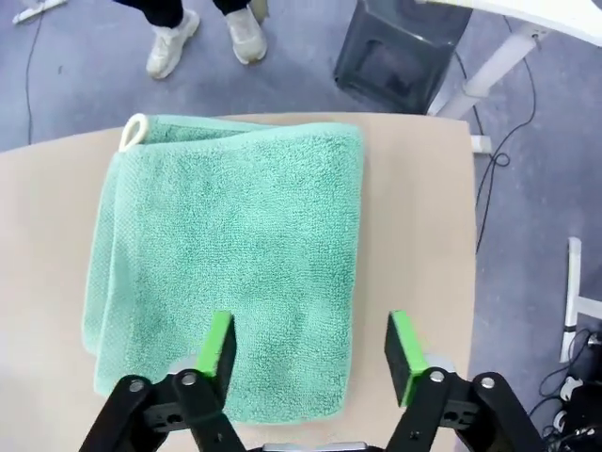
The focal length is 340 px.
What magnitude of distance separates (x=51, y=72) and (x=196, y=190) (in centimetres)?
169.3

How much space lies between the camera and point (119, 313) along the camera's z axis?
19.0cm

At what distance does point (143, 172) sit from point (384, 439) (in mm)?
251

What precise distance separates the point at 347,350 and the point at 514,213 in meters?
1.150

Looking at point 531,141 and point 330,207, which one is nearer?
point 330,207

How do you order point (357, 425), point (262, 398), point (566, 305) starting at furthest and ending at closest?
1. point (566, 305)
2. point (357, 425)
3. point (262, 398)

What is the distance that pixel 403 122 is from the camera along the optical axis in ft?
0.718

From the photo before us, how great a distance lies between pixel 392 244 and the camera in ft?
0.710

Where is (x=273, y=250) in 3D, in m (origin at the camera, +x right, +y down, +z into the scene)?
(-0.016, 0.011, 0.189)

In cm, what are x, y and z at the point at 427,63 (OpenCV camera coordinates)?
(32.5, -43.4, 76.3)

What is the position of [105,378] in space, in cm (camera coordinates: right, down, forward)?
(-12.7, 9.4, 17.9)

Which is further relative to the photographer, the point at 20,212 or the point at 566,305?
the point at 566,305

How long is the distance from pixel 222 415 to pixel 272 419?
11.5 cm

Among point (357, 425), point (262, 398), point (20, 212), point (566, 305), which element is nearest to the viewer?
point (262, 398)

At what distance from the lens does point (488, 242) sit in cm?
106.3

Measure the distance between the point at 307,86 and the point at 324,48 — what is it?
170 mm

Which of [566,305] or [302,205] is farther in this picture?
[566,305]

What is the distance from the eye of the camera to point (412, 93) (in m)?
0.937

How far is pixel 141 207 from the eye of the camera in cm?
19.9

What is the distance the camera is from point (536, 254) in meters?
1.048

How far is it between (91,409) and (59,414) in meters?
0.051

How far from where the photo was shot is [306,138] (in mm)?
186

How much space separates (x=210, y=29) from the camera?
3.721 ft
